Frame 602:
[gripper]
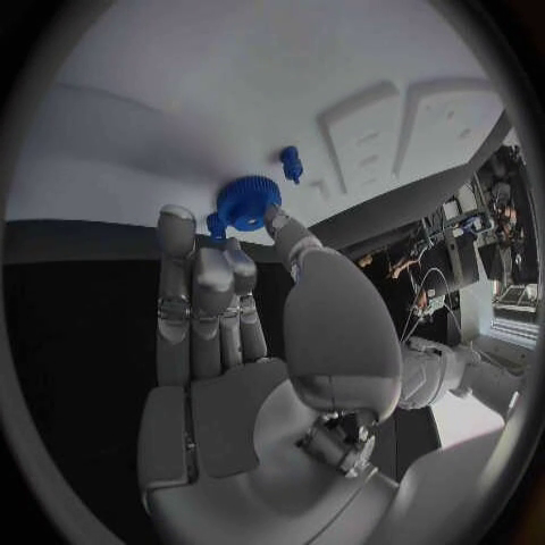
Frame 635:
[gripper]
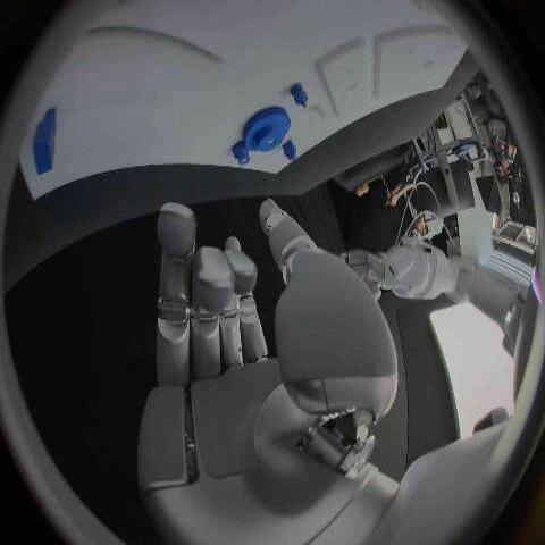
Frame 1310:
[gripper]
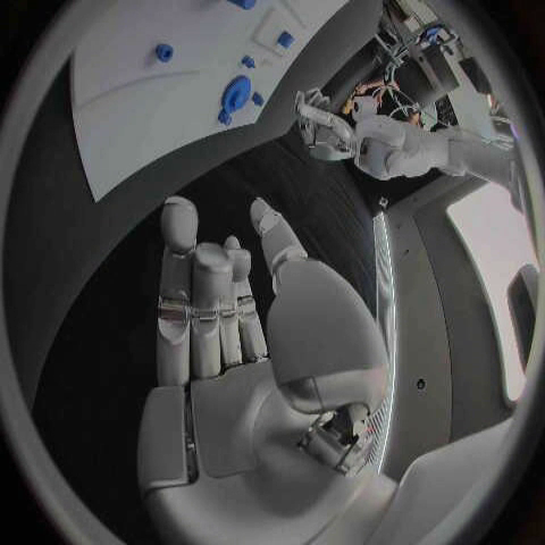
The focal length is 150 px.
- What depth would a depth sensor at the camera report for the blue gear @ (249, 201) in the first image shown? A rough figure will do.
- 12 centimeters.
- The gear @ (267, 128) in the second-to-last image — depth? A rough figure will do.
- 14 centimeters.
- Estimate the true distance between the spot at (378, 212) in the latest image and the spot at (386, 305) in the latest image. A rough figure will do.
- 186 centimeters.
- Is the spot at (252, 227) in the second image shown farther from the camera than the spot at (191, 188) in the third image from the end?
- Yes.
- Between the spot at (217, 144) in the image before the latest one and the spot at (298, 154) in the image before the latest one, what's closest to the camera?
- The spot at (217, 144) in the image before the latest one.
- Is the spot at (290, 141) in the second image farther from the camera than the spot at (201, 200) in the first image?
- Yes.
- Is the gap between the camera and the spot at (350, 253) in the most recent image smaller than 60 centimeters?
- No.
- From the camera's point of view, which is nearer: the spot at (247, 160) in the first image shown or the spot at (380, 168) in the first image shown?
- The spot at (247, 160) in the first image shown.
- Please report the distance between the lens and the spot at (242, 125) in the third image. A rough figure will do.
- 31 centimeters.
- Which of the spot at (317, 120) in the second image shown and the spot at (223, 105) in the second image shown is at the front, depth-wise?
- The spot at (223, 105) in the second image shown.
